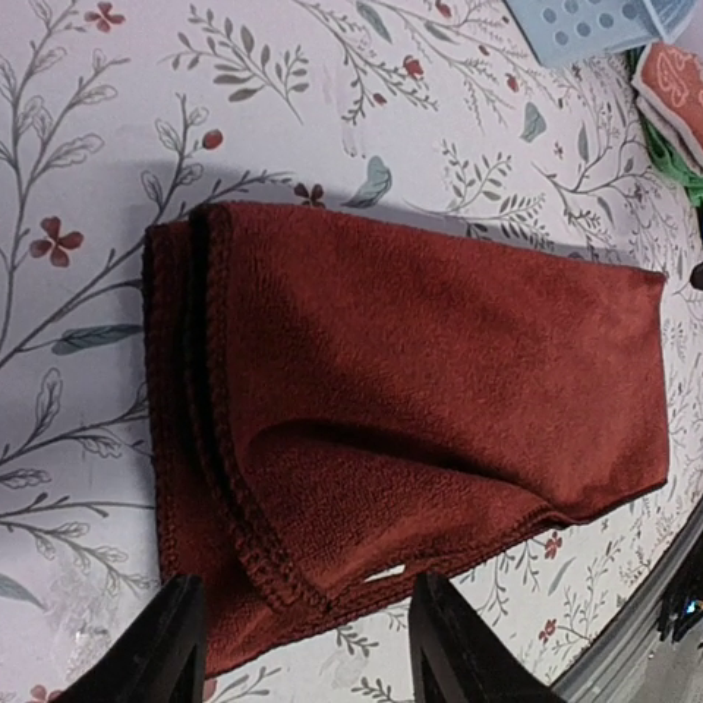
Query: The green towel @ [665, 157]: how far in front of the fingers, along the direction the hand points? Roughly is fine. Reply in plain English.
Result: Roughly 30 cm ahead of the tips.
Query: To point the jaws dead-on at the green towel, how much should they move horizontally and vertically in the gripper frame? Roughly is fine. Reply in plain English.
Result: That's 30 cm to the right and 9 cm up.
